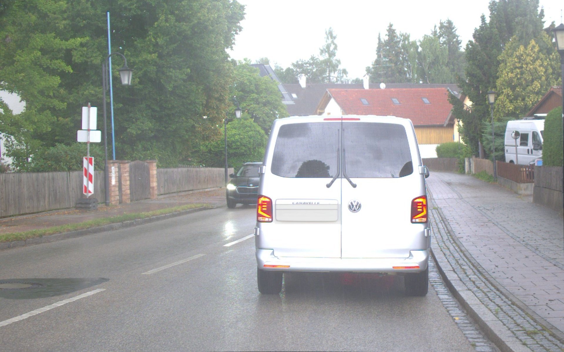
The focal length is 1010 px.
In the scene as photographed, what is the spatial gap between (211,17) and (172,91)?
3.35 m

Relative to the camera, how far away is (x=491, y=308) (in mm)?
9597

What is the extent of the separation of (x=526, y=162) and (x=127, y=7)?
1549cm

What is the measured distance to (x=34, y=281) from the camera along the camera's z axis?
1201 cm

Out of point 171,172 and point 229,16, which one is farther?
point 229,16

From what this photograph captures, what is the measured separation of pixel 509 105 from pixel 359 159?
39.8 metres

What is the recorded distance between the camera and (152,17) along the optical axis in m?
37.4

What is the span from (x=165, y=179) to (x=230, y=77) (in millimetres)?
6889

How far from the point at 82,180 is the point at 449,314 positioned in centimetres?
1933

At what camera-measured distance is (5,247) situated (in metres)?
16.3

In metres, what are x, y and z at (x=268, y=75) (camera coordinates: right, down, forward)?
(-0.87, -7.21, 75.27)

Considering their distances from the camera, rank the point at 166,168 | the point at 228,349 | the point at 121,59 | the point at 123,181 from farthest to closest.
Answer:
the point at 166,168
the point at 121,59
the point at 123,181
the point at 228,349

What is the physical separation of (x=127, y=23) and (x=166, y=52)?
265cm

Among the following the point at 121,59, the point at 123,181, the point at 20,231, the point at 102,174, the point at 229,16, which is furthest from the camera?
the point at 229,16

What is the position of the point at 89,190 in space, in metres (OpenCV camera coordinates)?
(-5.41, 0.51, 28.53)

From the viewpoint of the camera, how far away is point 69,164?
96.9ft

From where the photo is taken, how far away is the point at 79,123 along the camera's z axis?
35237mm

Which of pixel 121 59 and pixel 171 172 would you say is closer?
pixel 121 59

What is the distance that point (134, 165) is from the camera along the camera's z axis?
33.4m

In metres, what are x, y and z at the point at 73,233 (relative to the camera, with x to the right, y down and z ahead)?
(-3.86, 1.14, 18.80)

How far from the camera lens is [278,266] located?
1017cm

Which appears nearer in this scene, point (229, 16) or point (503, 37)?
point (229, 16)

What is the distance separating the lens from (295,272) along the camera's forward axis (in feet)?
33.2
